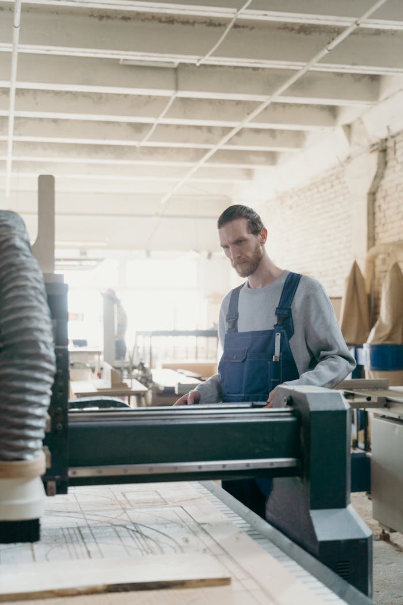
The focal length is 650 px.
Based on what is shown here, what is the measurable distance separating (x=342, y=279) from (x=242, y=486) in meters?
6.79

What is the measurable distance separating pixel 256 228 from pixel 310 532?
1418 millimetres

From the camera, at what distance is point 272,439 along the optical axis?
1436 mm

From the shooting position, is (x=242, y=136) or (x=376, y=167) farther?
(x=242, y=136)

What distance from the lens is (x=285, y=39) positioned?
20.3 ft

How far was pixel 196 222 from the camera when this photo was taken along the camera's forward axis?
1378cm

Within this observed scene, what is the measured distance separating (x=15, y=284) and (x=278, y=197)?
33.9ft

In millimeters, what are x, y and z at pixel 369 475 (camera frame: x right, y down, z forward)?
(1106, 1136, 4266)

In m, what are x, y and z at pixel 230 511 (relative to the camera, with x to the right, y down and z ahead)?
(0.08, 0.54, 1.68)

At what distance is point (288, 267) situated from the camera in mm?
10742

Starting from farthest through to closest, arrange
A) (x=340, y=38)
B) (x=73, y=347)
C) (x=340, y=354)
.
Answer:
(x=73, y=347) → (x=340, y=38) → (x=340, y=354)

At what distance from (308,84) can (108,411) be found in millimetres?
6627

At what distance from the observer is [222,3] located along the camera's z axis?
5184 millimetres

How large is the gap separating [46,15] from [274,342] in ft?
15.5

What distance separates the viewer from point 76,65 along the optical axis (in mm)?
6734

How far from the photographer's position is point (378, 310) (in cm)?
770

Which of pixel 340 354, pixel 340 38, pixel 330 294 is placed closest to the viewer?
pixel 340 354

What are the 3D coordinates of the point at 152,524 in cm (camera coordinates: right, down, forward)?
(-12, 52, 154)

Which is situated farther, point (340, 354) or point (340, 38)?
point (340, 38)

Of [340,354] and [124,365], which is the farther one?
[124,365]

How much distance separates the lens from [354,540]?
55.2 inches

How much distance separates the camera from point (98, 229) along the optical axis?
43.4 feet

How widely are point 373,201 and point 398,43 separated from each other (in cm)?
202
